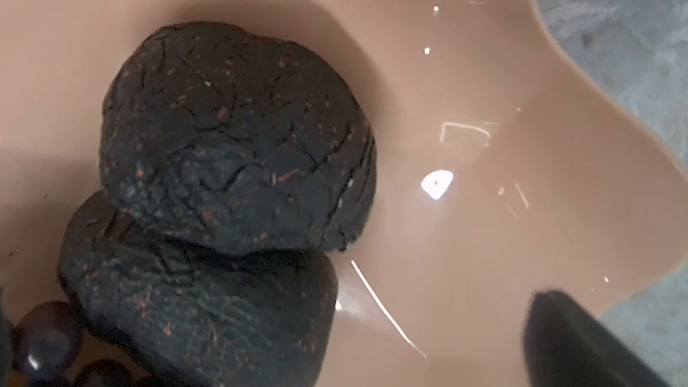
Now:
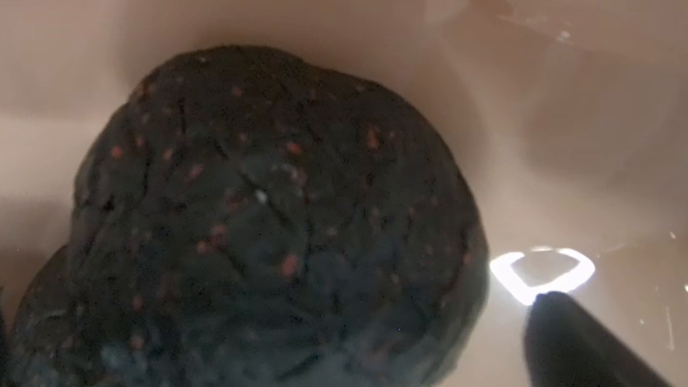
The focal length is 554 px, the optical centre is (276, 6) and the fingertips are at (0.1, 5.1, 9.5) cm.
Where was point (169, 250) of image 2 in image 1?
[155, 112]
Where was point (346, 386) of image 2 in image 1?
[268, 202]
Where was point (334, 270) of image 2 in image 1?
[248, 118]
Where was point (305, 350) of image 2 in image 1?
[234, 162]
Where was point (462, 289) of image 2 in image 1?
[344, 153]
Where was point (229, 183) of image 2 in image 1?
[188, 77]
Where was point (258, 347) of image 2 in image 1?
[206, 159]
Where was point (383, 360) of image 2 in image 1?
[288, 183]
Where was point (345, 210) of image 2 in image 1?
[258, 91]
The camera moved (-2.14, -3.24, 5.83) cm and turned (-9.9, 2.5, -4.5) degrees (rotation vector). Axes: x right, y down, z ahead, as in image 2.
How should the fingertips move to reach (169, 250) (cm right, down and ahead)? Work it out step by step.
In image 1: (155, 112)
Lens distortion: small
With the camera's turn undone = (155, 112) rotated by (9.9, -2.5, 4.5) degrees = (127, 5)
Disparity in y = 5 - 250 = -245 px
Pixels from centre = 5 - 6 = -1 px
Depth = (focal length * move down - pixels from centre * move ahead) / disparity = (554 * (-3.24) - (-1) * 5.83) / (-245) = (-1794.96 - (-5.83)) / (-245) = -1789.13 / (-245) = 7.3 cm
Right of the camera ~ -1.4 cm
Down from the camera ~ 3.0 cm
Offset = (right, down, depth) - fingertips = (-1.4, 3.0, 7.3) - (0.1, 5.1, 9.5) = (-1.5, -2.1, -2.2) cm
Would the fingertips close on that exact spot? no
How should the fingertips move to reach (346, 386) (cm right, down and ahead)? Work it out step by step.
In image 1: (268, 202)
Lens distortion: small
With the camera's turn undone = (268, 202) rotated by (9.9, -2.5, 4.5) degrees = (234, 98)
Disparity in y = 98 - 386 = -288 px
Pixels from centre = 98 - 6 = 92 px
Depth = (focal length * move down - pixels from centre * move ahead) / disparity = (554 * (-3.24) - 92 * 5.83) / (-288) = (-1794.96 - 536.36) / (-288) = -2331.32 / (-288) = 8.1 cm
Right of the camera ~ 1.0 cm
Down from the camera ~ 5.2 cm
Offset = (right, down, depth) - fingertips = (1.0, 5.2, 8.1) - (0.1, 5.1, 9.5) = (0.9, 0.1, -1.4) cm
Would the fingertips close on that exact spot? yes
